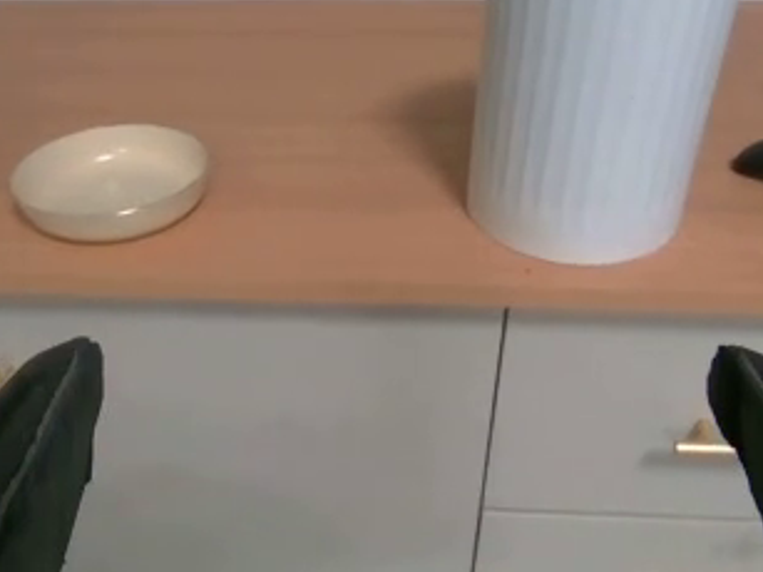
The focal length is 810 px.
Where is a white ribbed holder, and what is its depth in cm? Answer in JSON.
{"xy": [612, 11], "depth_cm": 40.2}
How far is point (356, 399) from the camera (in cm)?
57.7
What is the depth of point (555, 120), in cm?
44.6
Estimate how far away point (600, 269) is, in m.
0.494
